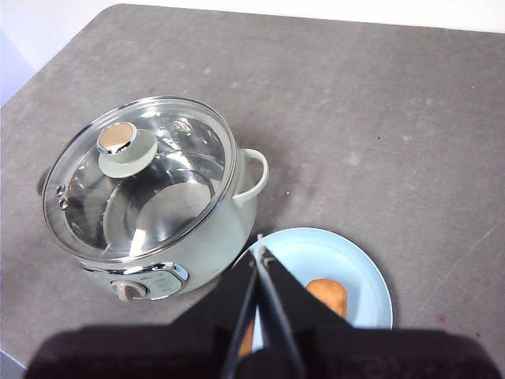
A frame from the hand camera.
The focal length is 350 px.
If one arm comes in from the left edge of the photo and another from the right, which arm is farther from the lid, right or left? right
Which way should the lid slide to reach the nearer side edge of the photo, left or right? left
